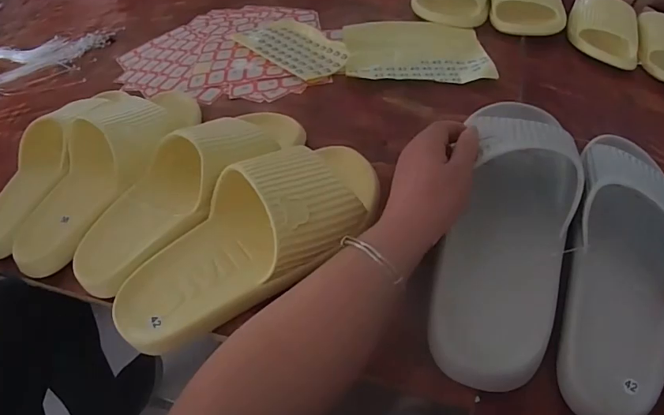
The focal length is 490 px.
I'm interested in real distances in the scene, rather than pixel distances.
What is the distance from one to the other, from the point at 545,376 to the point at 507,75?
1.160 ft

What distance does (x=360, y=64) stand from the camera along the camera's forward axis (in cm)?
54.5

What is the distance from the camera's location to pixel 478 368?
0.295m

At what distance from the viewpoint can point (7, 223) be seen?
421 millimetres

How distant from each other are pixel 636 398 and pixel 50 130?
23.23 inches

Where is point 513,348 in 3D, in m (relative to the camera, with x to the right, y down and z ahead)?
(0.122, 0.088, 0.298)

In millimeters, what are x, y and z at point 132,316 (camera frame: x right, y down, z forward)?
(-150, 77, 338)

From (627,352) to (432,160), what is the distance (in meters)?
0.196

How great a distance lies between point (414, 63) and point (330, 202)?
26.7cm

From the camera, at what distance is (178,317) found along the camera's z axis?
343mm

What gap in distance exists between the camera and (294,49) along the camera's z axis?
22.81 inches

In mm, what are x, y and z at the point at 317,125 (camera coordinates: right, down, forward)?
(-13, -83, 483)

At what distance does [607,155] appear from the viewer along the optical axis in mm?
368

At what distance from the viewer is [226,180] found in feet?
1.229

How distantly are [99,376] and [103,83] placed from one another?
1.820ft

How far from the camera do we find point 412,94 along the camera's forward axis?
0.504m

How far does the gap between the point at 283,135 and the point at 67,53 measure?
517 mm

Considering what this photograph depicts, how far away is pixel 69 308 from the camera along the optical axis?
2.415ft
